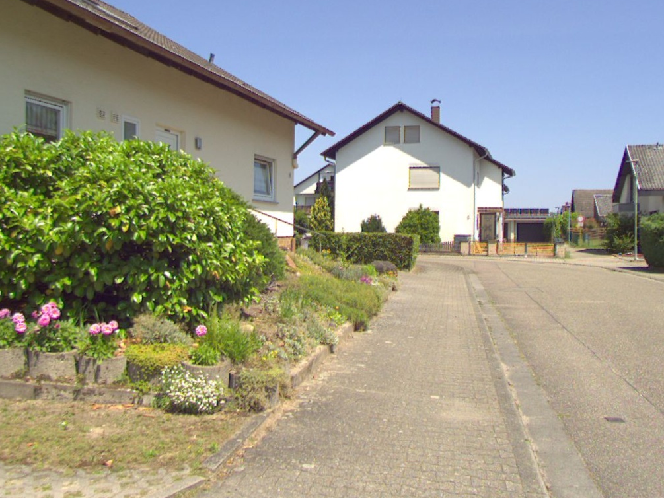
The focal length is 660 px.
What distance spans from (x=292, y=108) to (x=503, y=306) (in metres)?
7.91

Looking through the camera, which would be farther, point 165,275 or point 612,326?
point 612,326

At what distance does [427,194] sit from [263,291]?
3471 centimetres

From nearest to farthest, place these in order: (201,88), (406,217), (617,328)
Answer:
(617,328)
(201,88)
(406,217)

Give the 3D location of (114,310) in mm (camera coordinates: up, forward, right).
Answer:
(-531, 5835, -1962)

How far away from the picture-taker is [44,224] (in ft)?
17.6

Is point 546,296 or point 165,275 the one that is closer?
point 165,275

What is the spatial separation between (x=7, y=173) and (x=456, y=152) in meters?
38.1

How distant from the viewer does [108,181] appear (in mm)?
5480

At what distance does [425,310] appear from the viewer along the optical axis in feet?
39.9

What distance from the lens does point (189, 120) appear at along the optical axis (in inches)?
519

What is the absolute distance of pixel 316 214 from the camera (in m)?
45.0

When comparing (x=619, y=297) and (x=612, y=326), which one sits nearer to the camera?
(x=612, y=326)

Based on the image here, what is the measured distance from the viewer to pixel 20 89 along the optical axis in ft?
28.9

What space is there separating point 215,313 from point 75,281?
1235 millimetres

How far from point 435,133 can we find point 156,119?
1271 inches

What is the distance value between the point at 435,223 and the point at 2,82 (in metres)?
33.3

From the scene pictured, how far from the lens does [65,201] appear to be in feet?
17.5

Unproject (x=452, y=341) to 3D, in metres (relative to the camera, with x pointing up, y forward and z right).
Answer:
(-1.19, 8.96, 1.61)

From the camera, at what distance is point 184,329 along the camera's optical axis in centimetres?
585

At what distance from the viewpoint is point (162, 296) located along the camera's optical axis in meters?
5.63

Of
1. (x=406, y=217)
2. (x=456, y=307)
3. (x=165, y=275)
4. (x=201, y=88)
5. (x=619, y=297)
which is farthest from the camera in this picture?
(x=406, y=217)

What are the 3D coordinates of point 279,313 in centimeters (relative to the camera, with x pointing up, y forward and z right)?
(-73, 777, -63)
